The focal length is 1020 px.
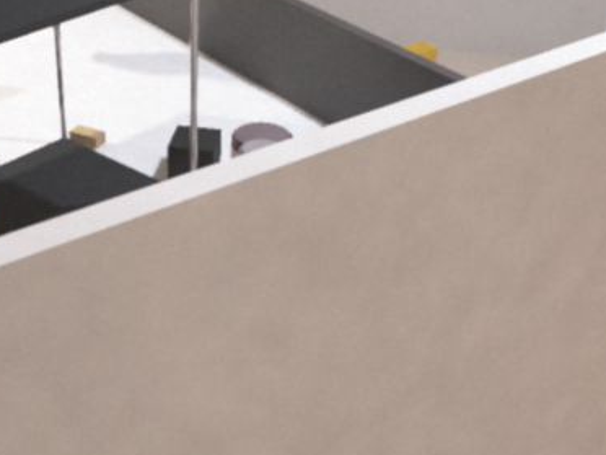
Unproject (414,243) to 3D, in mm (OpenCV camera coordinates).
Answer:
(68, 10, 621)

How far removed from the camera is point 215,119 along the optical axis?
1469 mm

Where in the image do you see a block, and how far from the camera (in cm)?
(87, 136), 136.7 cm

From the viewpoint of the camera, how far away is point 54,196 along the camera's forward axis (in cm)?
124.4

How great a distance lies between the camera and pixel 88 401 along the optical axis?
1.626 ft

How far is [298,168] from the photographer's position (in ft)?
1.71

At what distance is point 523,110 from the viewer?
0.64m

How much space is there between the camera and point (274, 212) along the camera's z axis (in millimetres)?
523

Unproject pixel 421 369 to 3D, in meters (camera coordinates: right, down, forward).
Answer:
(0.080, 0.096, 0.695)

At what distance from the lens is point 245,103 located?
152.0 cm

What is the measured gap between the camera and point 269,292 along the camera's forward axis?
55.0cm

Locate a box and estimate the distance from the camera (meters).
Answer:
(204,150), 1.286 meters
